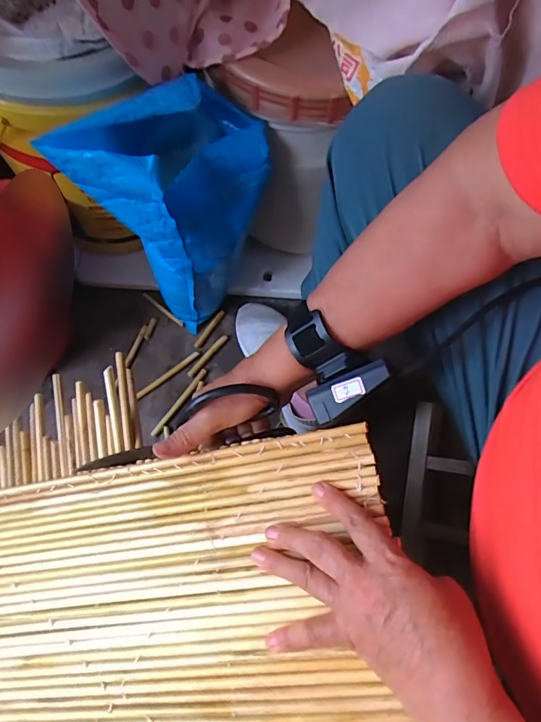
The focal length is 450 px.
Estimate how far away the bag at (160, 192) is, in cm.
59.9
